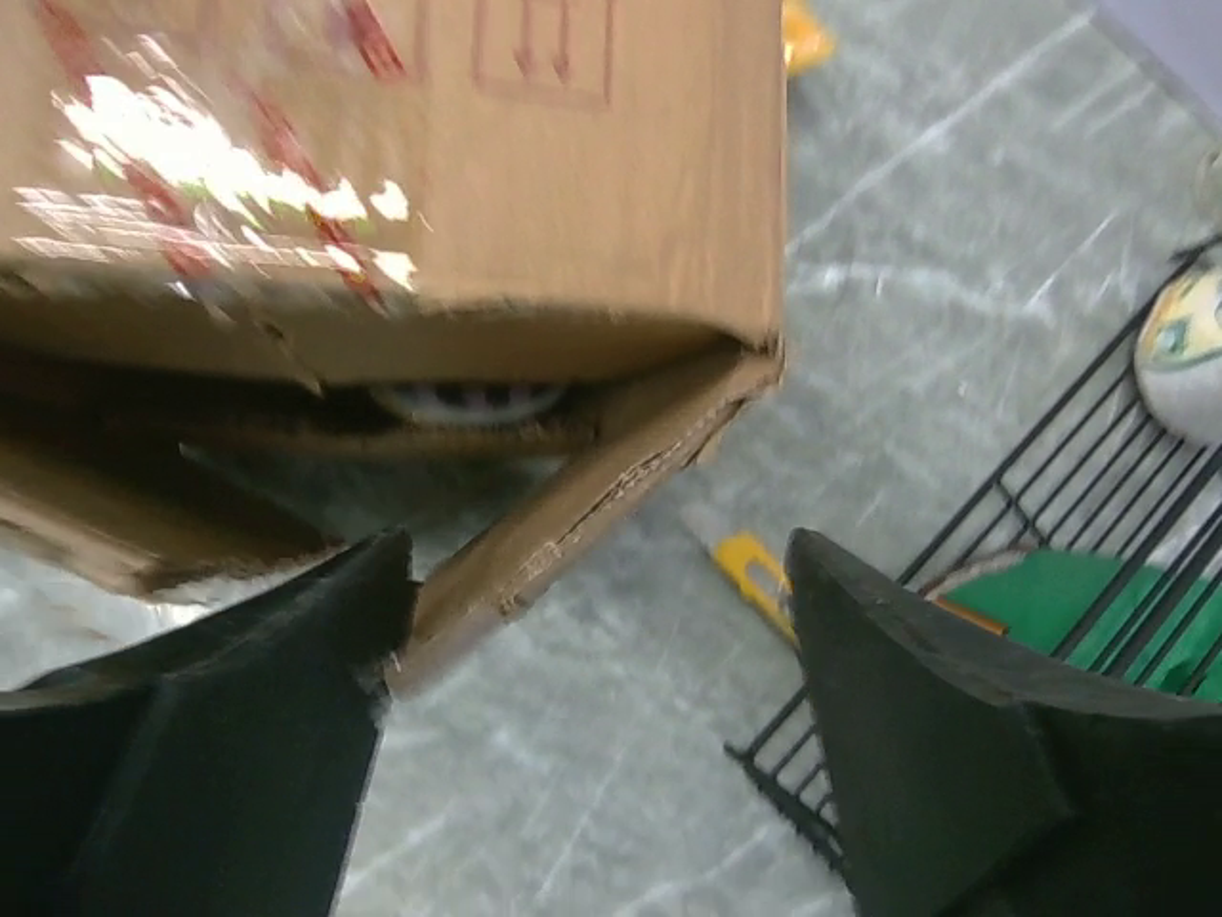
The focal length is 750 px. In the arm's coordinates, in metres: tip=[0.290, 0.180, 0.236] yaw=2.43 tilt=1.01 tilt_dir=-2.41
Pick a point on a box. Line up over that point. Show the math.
Box: pixel (277, 209)
Spot straight below the gripper: (526, 548)
Offset right in the picture: about -0.054 m
Offset up in the picture: about 0.049 m
Picture right, in the arm's axes = (cos(yaw), sin(yaw)) = (cos(2.43), sin(2.43)) = (-0.757, 0.653)
Picture up, in the arm's axes = (-sin(yaw), cos(yaw)) = (-0.653, -0.757)
Move = offset right * picture right + offset up * picture up = -0.054 * (-0.757, 0.653) + 0.049 * (-0.653, -0.757) = (0.009, -0.072) m
New position = tip + move = (0.290, 0.180) + (0.009, -0.072) = (0.299, 0.108) m
Distance to move = sqrt(0.009^2 + (-0.072)^2) = 0.073 m
Lined up to begin with (within 0.02 m)? 0.073 >= 0.02, so no
